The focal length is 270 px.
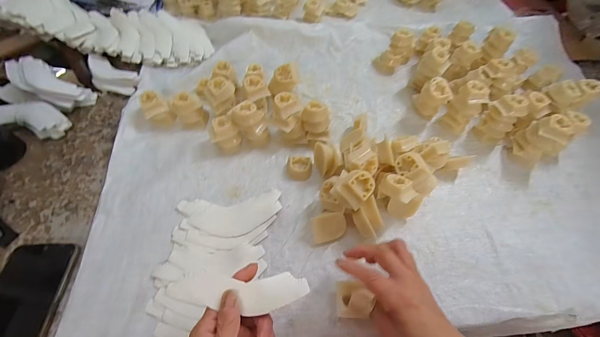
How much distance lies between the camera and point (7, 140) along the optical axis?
15.81 inches

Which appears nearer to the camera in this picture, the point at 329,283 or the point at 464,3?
the point at 329,283

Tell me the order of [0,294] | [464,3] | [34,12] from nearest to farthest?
[0,294], [34,12], [464,3]

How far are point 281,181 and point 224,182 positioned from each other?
8.7 cm

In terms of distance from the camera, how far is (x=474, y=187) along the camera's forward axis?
419mm

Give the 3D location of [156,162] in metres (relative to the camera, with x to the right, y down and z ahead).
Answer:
(-0.223, -0.010, 0.420)

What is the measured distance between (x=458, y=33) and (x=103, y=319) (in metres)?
0.772

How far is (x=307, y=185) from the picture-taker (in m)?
0.408

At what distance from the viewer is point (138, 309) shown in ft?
1.025

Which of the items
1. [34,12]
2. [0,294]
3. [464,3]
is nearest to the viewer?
[0,294]

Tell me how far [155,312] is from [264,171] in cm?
22.6

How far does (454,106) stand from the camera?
0.454 metres

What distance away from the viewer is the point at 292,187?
407mm

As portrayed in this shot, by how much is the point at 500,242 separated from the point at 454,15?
60.4 cm

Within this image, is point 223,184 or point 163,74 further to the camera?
point 163,74

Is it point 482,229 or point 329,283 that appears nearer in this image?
point 329,283

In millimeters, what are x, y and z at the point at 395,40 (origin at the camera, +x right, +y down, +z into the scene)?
(191, -255, 539)

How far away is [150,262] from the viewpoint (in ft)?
1.118

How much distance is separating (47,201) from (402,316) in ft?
1.584

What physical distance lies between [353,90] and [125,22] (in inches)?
18.89

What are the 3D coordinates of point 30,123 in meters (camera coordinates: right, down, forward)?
(-0.440, -0.074, 0.441)

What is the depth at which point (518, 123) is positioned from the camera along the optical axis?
0.460 meters

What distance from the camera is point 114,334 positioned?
29.9cm
